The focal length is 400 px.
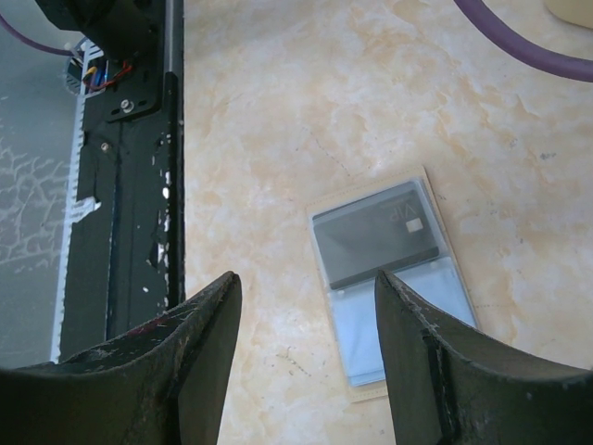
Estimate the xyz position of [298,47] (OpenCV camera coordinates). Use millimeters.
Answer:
(3, -173, 398)

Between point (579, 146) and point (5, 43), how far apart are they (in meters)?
0.707

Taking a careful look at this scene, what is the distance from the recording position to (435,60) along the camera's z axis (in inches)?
13.36

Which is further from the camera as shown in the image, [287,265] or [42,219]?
[42,219]

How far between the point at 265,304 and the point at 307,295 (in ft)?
0.121

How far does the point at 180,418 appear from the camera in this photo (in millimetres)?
81

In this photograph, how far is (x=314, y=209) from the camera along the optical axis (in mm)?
339

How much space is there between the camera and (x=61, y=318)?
393 millimetres

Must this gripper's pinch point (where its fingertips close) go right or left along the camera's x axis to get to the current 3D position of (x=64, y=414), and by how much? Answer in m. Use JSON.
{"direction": "left", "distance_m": 0.032}

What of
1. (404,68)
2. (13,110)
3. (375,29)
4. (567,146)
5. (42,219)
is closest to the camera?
(567,146)

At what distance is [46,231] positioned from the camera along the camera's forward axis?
0.435 metres

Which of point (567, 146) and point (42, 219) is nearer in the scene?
point (567, 146)

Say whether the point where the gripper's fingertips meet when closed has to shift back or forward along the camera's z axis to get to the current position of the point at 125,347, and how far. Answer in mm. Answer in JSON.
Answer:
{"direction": "back", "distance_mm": 68}

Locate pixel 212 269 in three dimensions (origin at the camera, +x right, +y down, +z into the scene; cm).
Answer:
(-7.3, 4.1, 35.8)

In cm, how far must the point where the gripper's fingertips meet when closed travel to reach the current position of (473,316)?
17.0

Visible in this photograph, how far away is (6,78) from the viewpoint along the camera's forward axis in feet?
1.798

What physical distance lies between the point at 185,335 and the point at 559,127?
0.311 meters

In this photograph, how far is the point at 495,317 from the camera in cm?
26.6

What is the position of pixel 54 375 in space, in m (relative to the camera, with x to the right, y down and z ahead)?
(-0.025, 0.016, 0.042)

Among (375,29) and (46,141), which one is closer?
(375,29)

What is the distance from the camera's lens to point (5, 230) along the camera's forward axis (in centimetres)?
45.9

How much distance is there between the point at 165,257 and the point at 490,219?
282 millimetres

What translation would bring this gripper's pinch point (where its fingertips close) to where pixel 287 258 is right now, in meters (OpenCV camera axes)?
(-0.011, 0.008, 0.186)

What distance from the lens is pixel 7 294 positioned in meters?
0.428

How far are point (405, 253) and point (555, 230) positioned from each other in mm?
104

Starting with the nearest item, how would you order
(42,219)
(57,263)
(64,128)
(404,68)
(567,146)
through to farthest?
(567,146) → (404,68) → (57,263) → (42,219) → (64,128)

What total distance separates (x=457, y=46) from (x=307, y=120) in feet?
0.472
